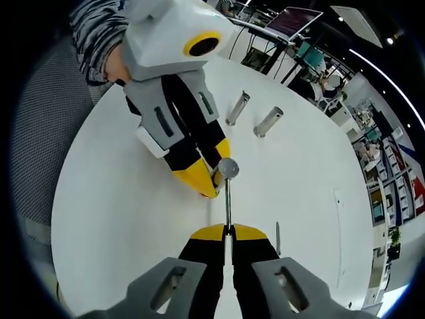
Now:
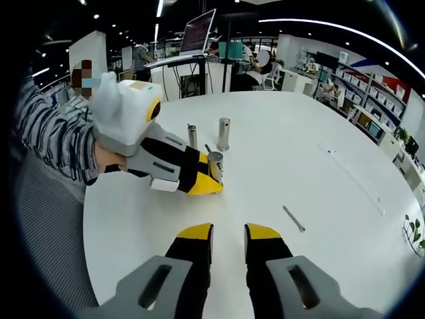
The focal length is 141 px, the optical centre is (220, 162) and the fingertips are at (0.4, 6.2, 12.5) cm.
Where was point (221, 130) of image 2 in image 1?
[269, 117]
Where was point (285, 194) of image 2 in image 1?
[282, 214]
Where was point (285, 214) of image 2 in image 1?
[274, 231]
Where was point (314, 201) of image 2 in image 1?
[302, 235]
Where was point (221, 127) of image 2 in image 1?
[270, 115]
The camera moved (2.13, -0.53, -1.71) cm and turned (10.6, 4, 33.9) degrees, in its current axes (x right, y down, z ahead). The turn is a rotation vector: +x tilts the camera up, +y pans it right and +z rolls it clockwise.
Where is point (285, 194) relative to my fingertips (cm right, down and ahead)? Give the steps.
In image 1: (282, 214)
Lens distortion: too large to triangulate
Depth by eye ≈ 21.2 cm
Right of the camera ≈ 10.6 cm
Down from the camera ≈ 5.2 cm
Offset = (right, down, depth) − fingertips = (10.6, 5.2, 21.2) − (0.4, 6.2, 12.5) = (10.2, -1.0, 8.7) cm
Would the fingertips close on that exact spot? no
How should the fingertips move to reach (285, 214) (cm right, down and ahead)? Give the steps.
In image 1: (274, 231)
Lens distortion: too large to triangulate
Depth by eye ≈ 18.4 cm
Right of the camera ≈ 9.7 cm
Down from the camera ≈ 7.8 cm
Offset = (right, down, depth) − fingertips = (9.7, 7.8, 18.4) − (0.4, 6.2, 12.5) = (9.3, 1.6, 5.9) cm
Would the fingertips close on that exact spot? no
